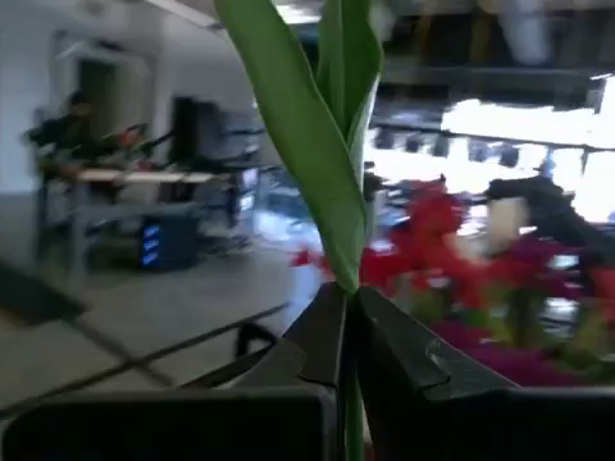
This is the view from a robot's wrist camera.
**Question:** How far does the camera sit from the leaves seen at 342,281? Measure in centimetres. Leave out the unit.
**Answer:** 10.2

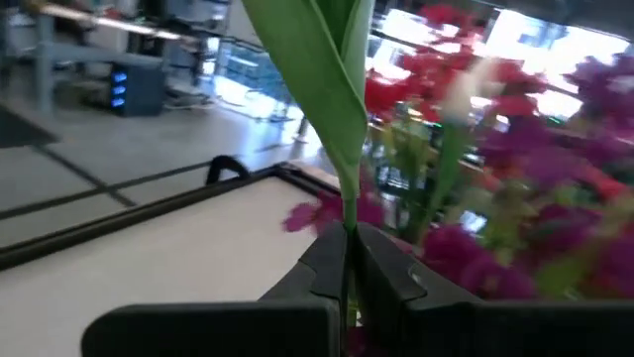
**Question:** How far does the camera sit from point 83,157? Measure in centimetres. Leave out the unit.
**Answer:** 230.8

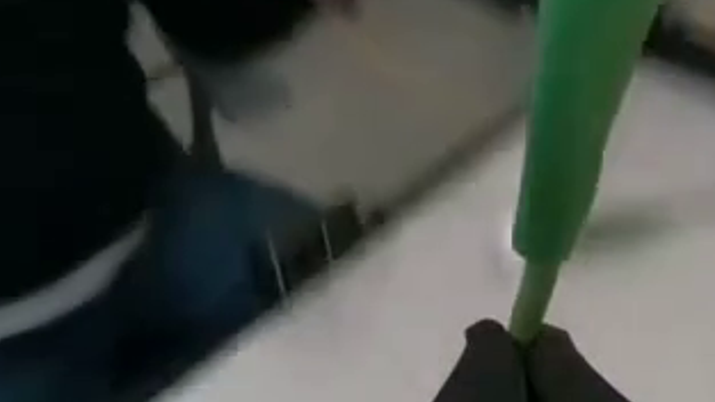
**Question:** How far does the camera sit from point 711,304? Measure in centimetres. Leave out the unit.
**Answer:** 46.7

